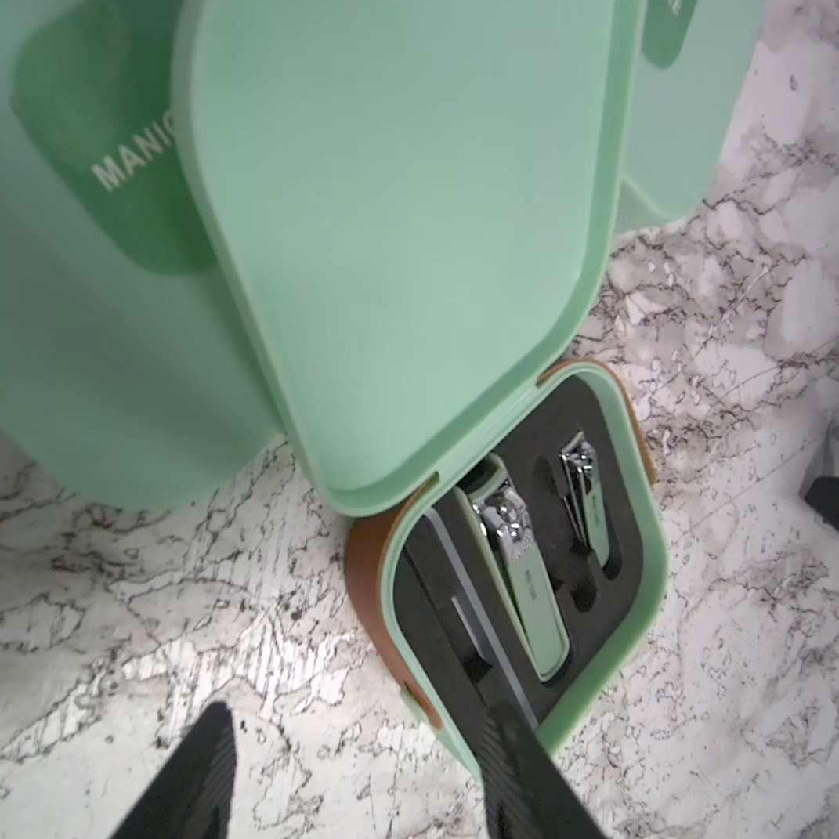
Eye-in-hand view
What lateral offset do the fingertips have to make up to be aligned with the large clipper located at (525, 572)? A rough figure will do. Reply in plain English. -> The arm's lateral step to align the jaws with the large clipper located at (525, 572) is 0.06 metres to the right.
Is the robot's tool lined up with the small clipper located at (585, 497), allowing 0.04 metres of error? Answer yes or no. -> No.
Would moving the gripper 0.2 metres in its pointing direction leave it still before the small clipper located at (585, 497)? Answer yes or no. -> No.
gripper pushed 0.2 metres where it points... still short of the large clipper located at (525, 572)? Answer yes or no. -> No.
